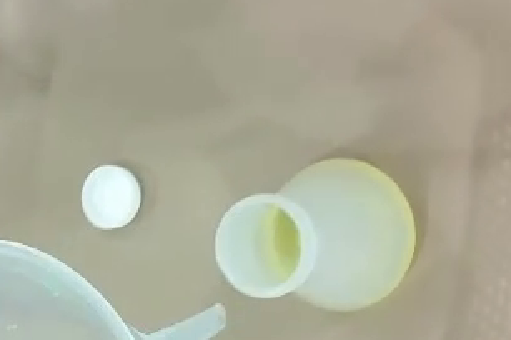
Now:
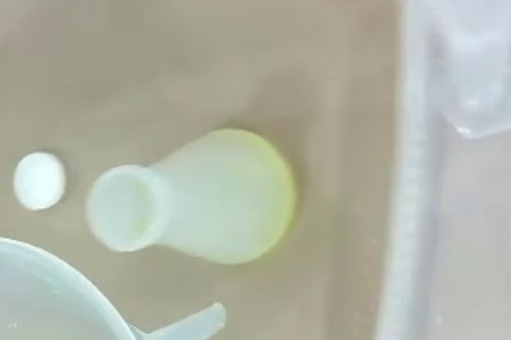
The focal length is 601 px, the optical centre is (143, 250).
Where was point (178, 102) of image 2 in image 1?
[284, 123]
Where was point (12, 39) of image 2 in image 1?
[87, 35]
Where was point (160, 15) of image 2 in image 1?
[268, 24]
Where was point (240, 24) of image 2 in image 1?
[361, 42]
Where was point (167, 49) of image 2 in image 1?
[274, 62]
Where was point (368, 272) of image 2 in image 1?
[484, 330]
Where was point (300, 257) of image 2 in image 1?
[411, 308]
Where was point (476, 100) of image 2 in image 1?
out of view
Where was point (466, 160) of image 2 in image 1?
out of view
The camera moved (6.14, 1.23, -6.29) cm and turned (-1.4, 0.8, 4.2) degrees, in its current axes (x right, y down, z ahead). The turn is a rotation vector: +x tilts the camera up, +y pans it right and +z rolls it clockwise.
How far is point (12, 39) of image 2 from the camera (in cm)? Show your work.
Match in image 1: (87, 35)
Lens distortion: too large to triangulate
Estimated depth ≈ 57.6 cm
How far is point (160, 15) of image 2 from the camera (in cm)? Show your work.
Match in image 1: (268, 24)
Lens distortion: too large to triangulate
Estimated depth ≈ 49.0 cm
